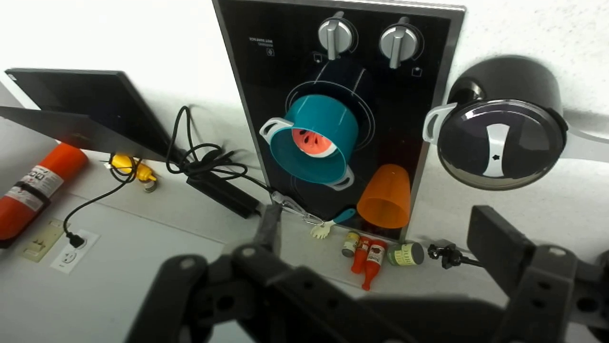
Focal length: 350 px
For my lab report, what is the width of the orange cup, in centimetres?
approx. 7.5 cm
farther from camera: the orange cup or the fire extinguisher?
the fire extinguisher
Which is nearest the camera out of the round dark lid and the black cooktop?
the round dark lid
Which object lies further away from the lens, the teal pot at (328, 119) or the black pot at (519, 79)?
the teal pot
